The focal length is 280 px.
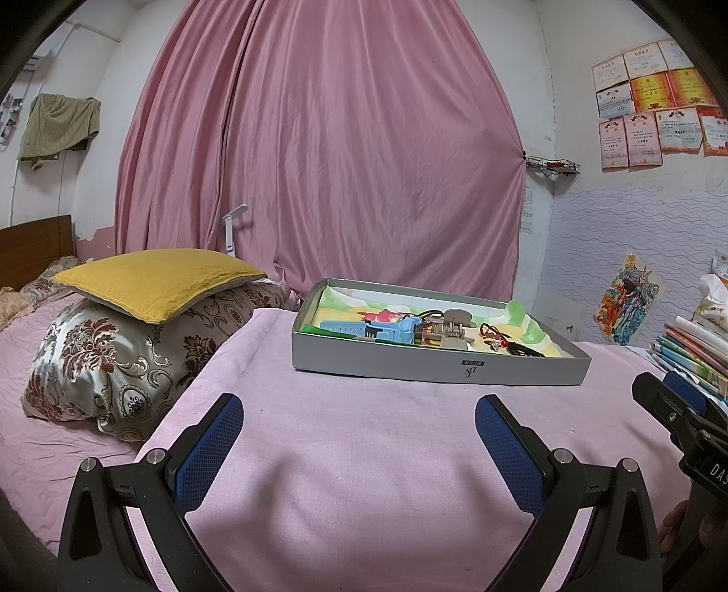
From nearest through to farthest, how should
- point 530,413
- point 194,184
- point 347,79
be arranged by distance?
point 530,413 → point 347,79 → point 194,184

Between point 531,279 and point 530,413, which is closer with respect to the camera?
point 530,413

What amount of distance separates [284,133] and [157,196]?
0.861 metres

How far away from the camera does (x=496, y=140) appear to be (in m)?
1.127

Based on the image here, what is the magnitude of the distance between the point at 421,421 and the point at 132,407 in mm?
456

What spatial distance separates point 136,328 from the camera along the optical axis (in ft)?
1.371

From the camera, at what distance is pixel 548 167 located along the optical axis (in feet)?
3.771

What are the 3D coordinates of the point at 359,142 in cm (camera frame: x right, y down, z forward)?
(-0.3, -87.4, 120.7)

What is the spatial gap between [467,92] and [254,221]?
134.7 centimetres

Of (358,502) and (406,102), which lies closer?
(358,502)

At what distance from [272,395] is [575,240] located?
1.562 meters

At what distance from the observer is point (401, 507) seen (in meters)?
0.124

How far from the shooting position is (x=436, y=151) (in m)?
1.189

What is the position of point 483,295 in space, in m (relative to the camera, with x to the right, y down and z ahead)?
(0.679, -0.119, 1.431)

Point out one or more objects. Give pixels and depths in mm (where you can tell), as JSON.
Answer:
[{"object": "yellow cushion", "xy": [159, 283], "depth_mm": 441}, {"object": "blue watch", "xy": [364, 328], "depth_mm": 310}, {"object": "patterned pillow", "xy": [118, 364]}, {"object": "shallow grey box", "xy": [437, 364], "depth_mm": 242}, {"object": "pink curtain", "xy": [319, 160], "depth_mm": 1245}]

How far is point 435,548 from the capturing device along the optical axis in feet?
0.325

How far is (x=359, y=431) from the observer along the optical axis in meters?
0.181

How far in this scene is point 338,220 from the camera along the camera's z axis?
53.07 inches
